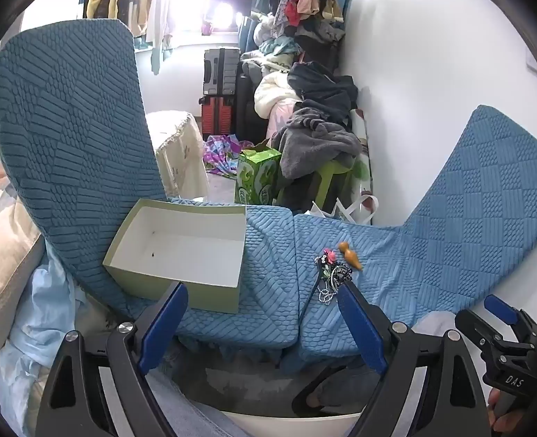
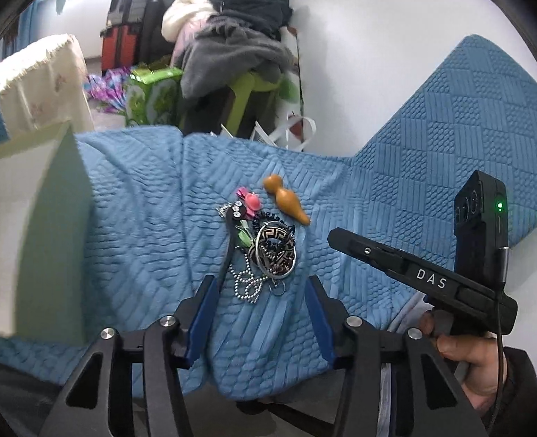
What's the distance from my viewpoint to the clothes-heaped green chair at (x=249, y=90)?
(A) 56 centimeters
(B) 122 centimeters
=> (A)
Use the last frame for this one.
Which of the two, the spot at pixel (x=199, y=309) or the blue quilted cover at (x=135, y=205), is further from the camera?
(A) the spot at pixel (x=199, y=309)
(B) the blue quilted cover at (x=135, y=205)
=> (B)
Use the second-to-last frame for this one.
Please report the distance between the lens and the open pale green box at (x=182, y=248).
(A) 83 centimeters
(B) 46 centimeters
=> (B)
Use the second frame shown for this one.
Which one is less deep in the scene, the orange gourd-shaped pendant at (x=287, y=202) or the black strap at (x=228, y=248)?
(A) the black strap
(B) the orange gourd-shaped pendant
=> (A)
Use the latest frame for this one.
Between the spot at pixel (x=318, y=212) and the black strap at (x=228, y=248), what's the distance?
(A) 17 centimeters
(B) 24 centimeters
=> (A)
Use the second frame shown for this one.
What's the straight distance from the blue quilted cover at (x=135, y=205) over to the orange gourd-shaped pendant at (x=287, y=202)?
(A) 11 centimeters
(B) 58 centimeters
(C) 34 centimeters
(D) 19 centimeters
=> (D)
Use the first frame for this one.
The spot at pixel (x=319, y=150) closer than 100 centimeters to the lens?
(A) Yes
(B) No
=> (A)
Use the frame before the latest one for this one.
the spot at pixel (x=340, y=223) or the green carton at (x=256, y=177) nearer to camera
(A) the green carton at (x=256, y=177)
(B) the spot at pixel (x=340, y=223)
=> (B)
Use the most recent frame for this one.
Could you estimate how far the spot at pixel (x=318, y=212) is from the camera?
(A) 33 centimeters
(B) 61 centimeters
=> (A)
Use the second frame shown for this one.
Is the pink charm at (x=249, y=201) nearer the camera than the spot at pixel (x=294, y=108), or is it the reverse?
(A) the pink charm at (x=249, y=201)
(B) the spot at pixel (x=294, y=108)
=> (A)
